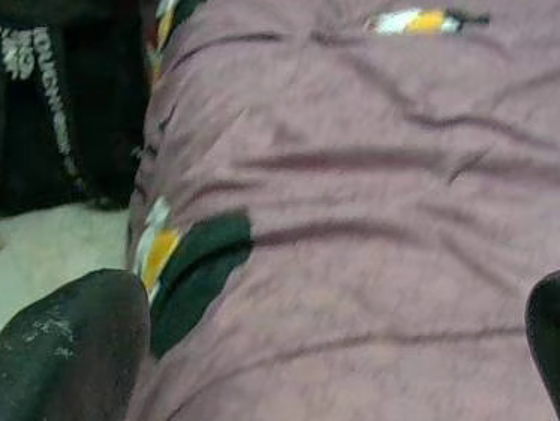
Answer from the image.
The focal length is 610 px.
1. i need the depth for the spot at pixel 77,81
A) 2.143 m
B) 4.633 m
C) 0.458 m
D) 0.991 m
D
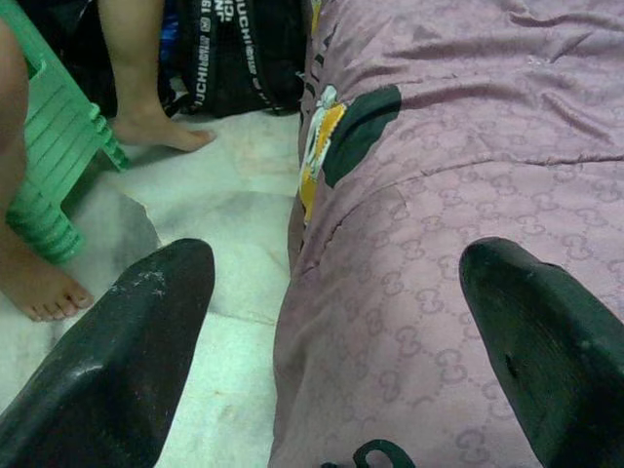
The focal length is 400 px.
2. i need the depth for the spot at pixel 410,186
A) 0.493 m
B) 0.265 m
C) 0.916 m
B
